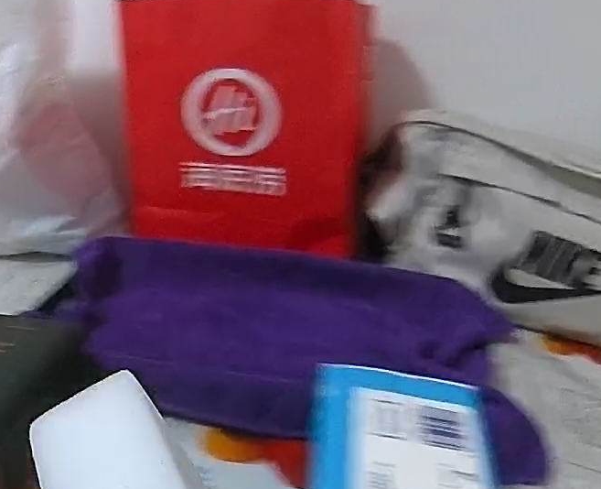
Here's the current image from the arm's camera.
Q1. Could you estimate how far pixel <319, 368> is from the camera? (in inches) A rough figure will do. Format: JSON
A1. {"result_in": 16}

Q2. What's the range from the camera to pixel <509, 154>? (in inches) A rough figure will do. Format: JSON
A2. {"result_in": 20}

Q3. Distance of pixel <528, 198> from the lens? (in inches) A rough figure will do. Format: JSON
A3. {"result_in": 19}

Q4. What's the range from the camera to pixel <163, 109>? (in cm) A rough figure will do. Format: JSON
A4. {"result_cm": 53}

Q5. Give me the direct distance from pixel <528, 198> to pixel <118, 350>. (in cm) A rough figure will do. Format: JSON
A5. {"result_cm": 38}

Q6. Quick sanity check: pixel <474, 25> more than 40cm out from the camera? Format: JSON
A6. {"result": true}

